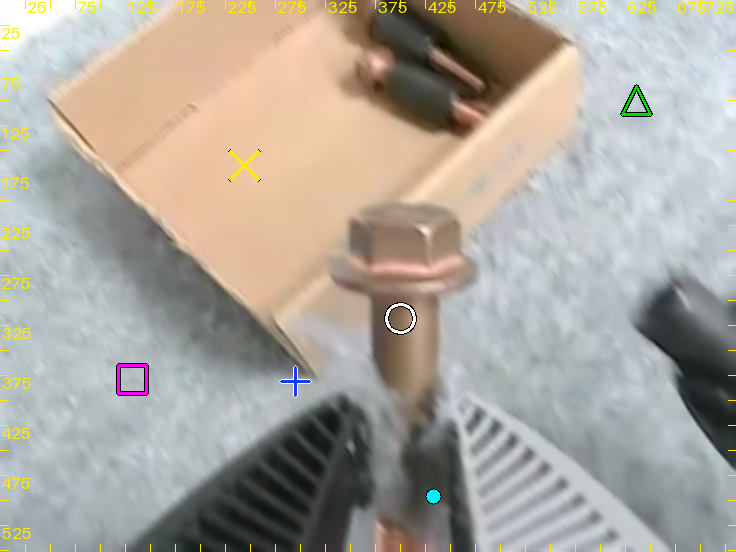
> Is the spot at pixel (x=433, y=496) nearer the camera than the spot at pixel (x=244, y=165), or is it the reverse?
spot at pixel (x=433, y=496)
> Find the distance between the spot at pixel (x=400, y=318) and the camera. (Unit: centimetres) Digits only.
11.2
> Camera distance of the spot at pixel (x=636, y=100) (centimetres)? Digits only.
33.4
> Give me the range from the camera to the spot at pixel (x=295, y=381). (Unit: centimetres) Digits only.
30.7
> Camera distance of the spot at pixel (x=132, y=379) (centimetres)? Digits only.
32.2
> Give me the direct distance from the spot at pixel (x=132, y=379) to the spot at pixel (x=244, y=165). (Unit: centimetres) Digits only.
10.6
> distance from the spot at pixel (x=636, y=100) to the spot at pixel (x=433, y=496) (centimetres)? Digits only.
26.7
